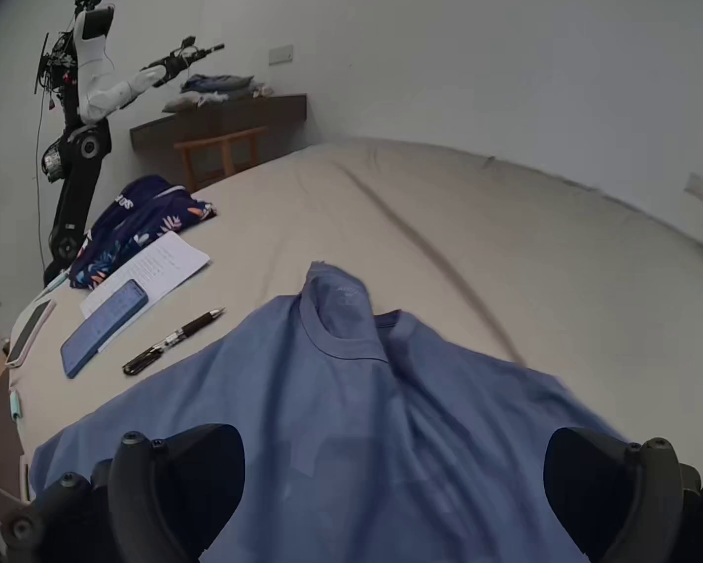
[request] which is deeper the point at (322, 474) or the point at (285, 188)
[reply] The point at (285, 188)
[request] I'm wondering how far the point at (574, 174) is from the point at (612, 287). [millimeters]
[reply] About 912 mm
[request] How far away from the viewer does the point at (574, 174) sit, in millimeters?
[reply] About 870 mm
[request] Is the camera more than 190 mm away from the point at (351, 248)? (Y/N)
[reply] Y
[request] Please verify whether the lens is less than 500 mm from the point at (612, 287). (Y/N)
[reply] Y
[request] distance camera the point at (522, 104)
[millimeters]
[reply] About 840 mm
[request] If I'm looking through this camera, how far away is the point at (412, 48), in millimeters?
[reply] About 910 mm
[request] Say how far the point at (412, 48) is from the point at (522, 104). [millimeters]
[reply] About 519 mm
